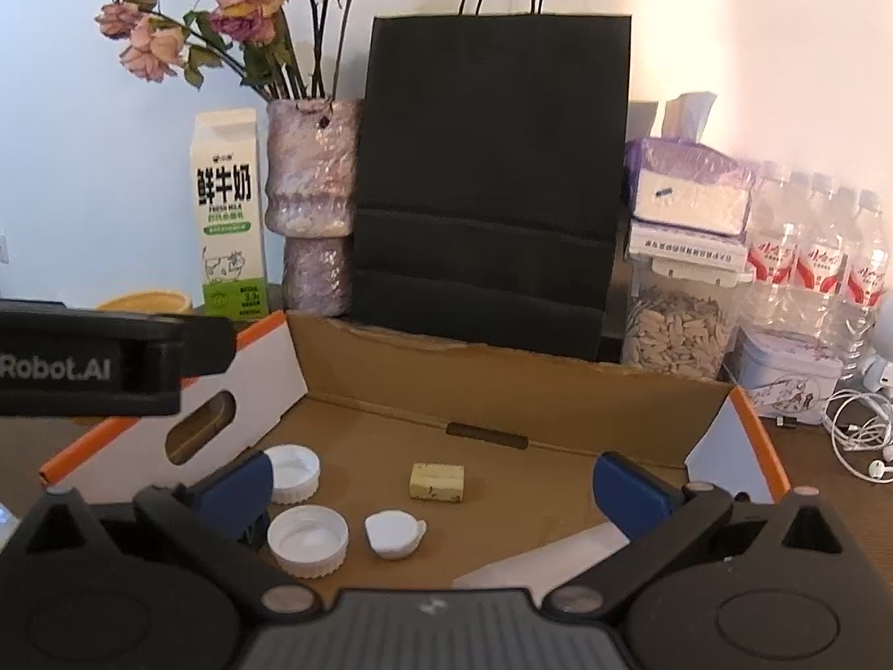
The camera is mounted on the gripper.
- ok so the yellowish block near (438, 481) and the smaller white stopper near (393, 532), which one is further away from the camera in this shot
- the yellowish block
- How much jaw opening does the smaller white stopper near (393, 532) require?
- ~1.2 inches
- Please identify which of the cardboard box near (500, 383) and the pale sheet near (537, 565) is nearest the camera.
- the pale sheet
